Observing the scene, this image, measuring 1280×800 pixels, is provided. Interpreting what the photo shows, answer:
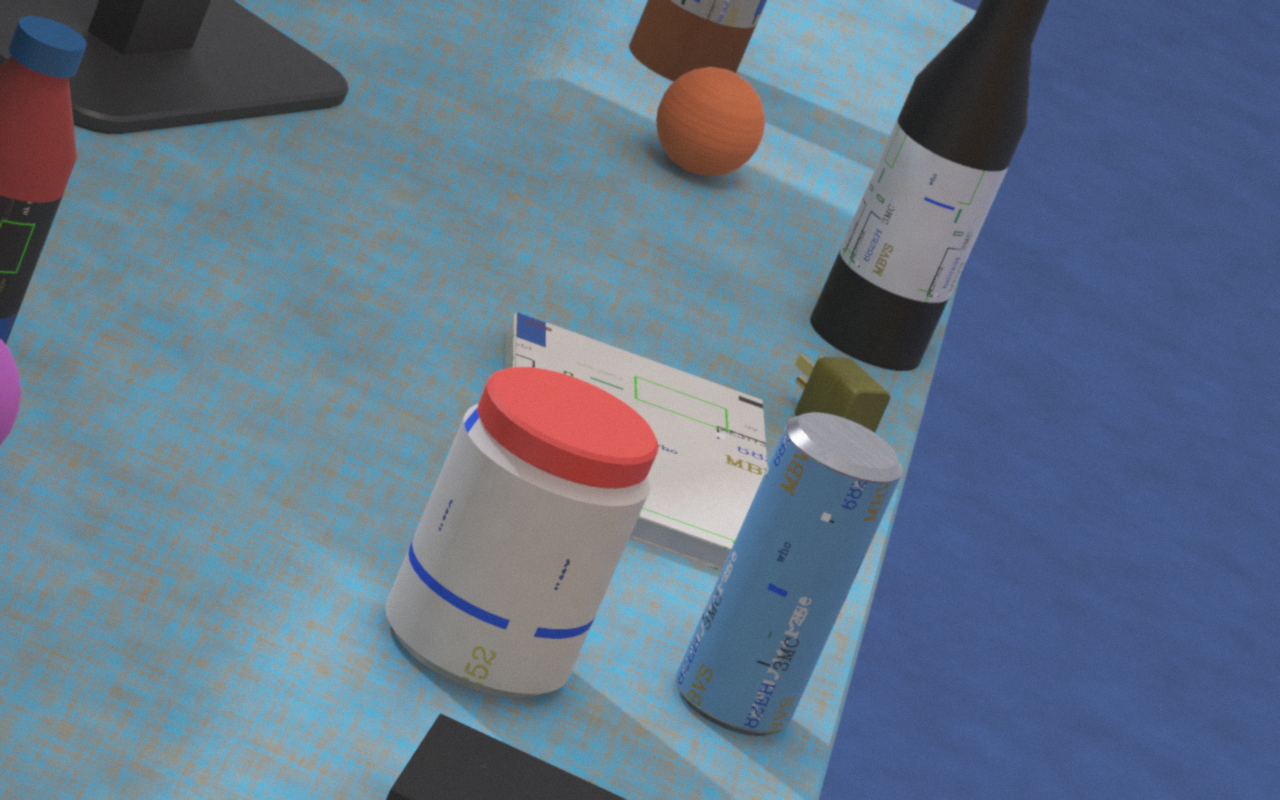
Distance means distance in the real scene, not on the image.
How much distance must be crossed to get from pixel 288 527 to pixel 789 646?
0.725ft

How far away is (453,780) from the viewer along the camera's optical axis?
91.82 inches

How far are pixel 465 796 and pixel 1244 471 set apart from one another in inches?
127.49

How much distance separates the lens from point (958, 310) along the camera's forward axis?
5590 mm

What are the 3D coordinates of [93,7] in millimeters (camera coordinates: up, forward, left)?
(196, 3000, 273)

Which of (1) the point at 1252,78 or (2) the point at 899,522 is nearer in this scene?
(2) the point at 899,522

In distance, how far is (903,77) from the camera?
3.42 metres

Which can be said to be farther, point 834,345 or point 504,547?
point 834,345

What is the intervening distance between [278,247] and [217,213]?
35 mm

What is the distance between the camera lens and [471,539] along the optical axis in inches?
97.23

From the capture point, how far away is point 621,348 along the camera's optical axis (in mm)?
2893

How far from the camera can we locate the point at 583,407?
249.2cm

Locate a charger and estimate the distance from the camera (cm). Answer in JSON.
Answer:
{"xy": [840, 391], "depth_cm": 287.2}

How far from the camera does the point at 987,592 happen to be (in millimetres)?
5016

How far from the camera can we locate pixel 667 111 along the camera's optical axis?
3125 millimetres

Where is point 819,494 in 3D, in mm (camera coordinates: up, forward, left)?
(-39, 2508, -75)

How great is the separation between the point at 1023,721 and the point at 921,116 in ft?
6.23

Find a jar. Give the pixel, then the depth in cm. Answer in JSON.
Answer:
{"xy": [523, 533], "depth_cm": 246.1}

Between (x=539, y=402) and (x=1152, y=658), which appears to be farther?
(x=1152, y=658)
